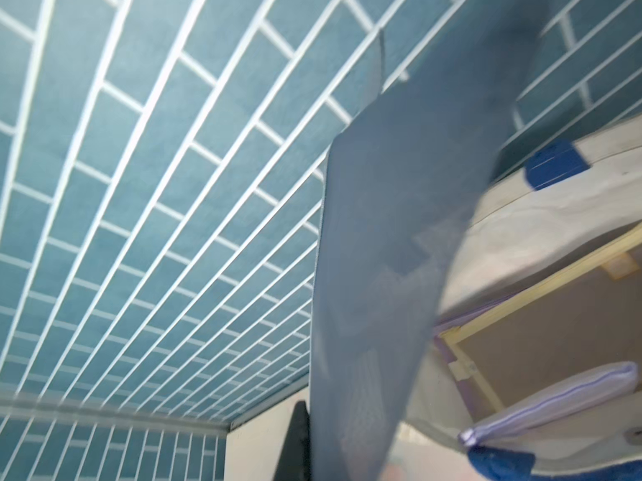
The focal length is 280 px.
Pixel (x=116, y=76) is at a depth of 23.7 centimeters.
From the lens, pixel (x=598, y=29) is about 29.3 centimeters away.
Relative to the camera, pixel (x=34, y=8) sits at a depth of 20.1 centimeters.
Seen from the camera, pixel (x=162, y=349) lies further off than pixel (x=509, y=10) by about 25.1 centimeters.
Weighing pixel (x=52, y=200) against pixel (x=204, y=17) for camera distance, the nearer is pixel (x=204, y=17).
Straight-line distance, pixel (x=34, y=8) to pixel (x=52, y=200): 17.4 centimeters.
